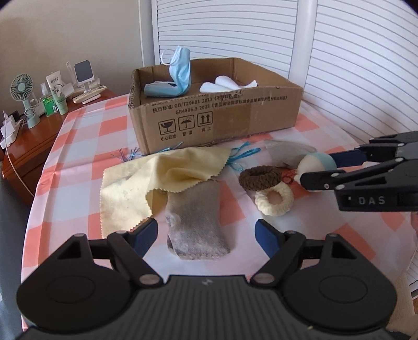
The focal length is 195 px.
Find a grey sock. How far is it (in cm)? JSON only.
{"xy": [196, 219], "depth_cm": 16.7}
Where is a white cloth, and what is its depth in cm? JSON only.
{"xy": [227, 83], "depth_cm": 37.5}
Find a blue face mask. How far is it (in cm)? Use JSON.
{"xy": [178, 76], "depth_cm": 33.2}
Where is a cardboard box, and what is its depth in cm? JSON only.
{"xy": [230, 123], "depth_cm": 25.8}
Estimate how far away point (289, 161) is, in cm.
23.2
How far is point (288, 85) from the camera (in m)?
0.283
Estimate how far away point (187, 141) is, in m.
0.255
